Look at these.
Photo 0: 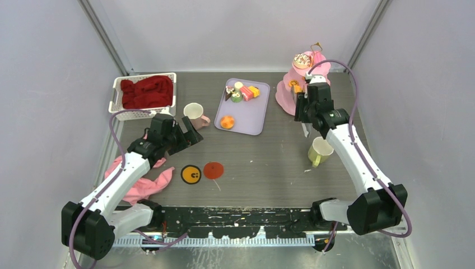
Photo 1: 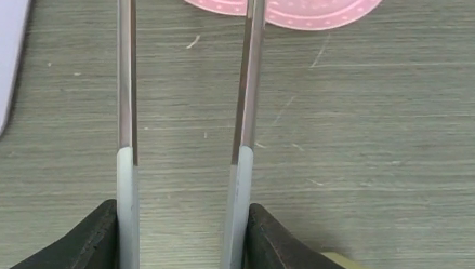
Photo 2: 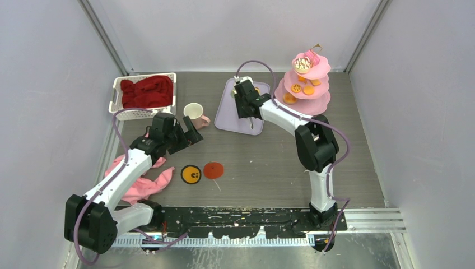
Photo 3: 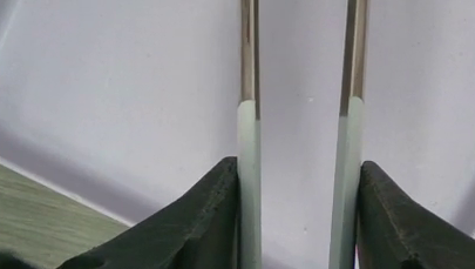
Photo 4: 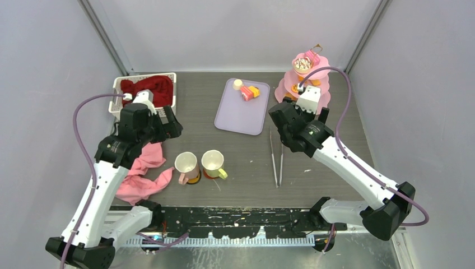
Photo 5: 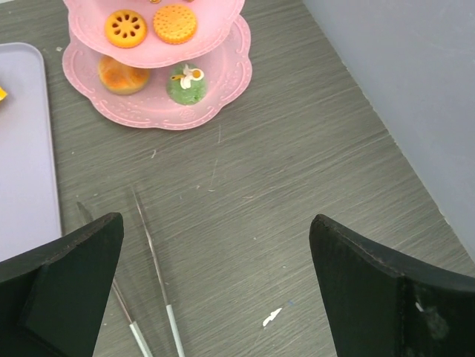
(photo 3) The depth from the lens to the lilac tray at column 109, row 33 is 215 mm.
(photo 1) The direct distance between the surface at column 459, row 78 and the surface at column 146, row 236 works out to 255 mm.
